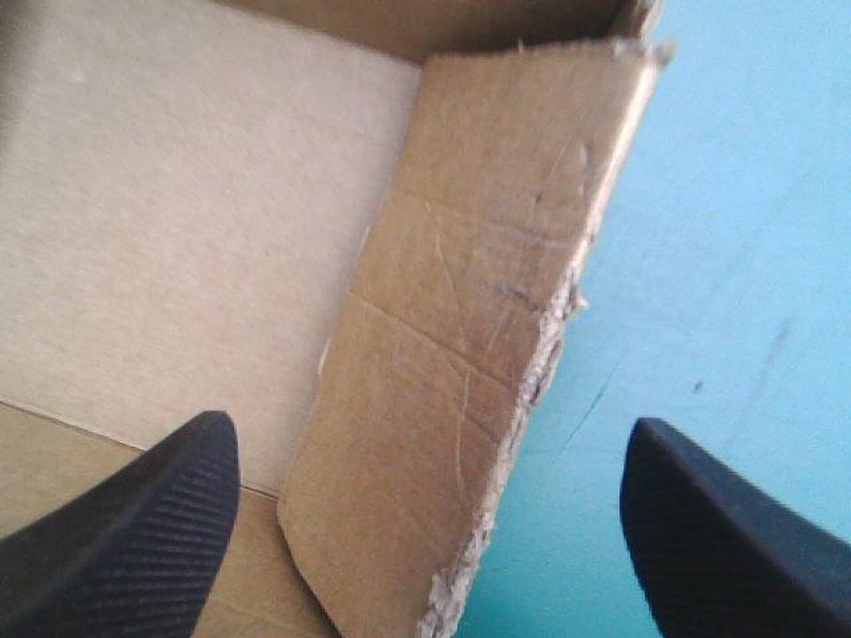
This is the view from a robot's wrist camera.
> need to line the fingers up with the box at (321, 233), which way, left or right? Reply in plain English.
Left, judging by the image.
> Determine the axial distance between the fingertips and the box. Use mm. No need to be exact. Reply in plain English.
139mm from the fingertips.
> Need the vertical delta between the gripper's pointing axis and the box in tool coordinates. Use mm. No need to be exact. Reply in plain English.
4mm up in the wrist view.
